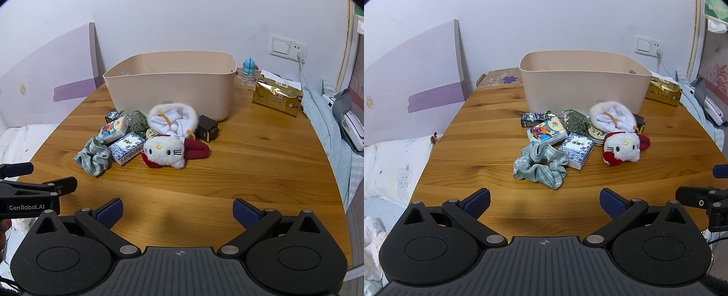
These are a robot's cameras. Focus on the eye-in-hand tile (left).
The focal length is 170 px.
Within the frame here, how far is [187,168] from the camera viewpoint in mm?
287

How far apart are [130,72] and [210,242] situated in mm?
479

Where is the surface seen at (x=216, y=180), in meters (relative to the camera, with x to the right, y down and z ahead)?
(0.055, 0.052, 0.267)

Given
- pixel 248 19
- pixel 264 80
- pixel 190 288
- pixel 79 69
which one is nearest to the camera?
pixel 190 288

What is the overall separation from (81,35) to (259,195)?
93.5 cm

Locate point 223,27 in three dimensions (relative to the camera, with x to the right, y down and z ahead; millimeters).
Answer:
(167, -490, 555)

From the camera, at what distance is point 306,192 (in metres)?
0.231

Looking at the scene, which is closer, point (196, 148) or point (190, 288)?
point (190, 288)

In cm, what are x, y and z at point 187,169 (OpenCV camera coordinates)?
(0.9, 3.7, 28.6)

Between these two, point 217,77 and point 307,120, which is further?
point 307,120

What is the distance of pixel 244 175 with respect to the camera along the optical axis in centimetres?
26.9

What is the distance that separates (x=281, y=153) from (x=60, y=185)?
36.1 cm

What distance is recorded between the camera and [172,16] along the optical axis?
1.829 ft

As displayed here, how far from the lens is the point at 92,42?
629mm

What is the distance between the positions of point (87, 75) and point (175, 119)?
665mm

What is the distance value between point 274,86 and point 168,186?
0.363 meters

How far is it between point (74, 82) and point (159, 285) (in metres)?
0.969

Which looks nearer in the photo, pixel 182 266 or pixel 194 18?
pixel 182 266

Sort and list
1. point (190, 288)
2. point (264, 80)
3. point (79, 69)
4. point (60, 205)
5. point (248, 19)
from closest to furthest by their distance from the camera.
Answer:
1. point (190, 288)
2. point (60, 205)
3. point (264, 80)
4. point (248, 19)
5. point (79, 69)

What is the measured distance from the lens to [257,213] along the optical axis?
9.3 centimetres

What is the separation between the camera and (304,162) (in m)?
0.278

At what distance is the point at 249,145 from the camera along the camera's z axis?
12.59 inches

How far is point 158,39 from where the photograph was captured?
0.640 metres
